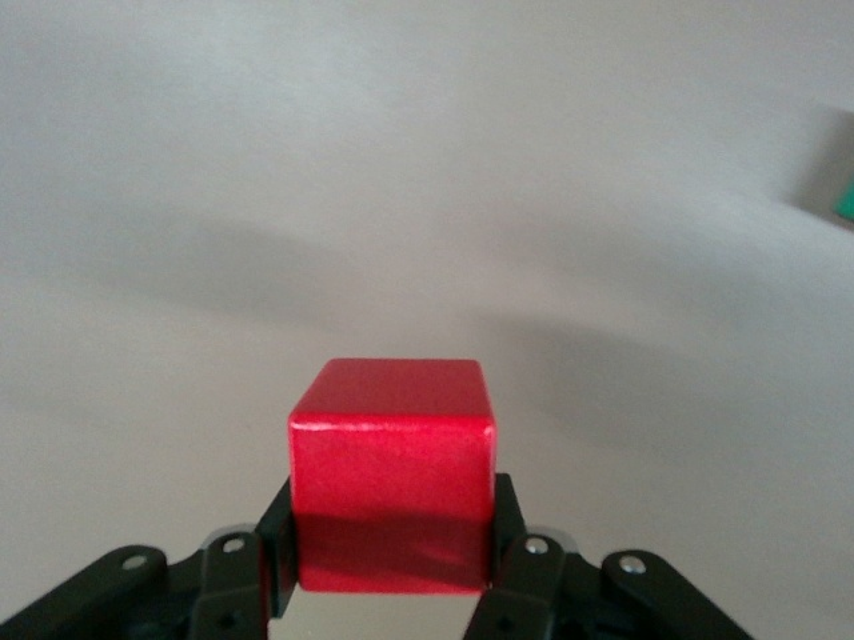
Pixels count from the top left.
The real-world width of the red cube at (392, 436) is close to 5cm.
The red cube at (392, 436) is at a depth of 12cm.
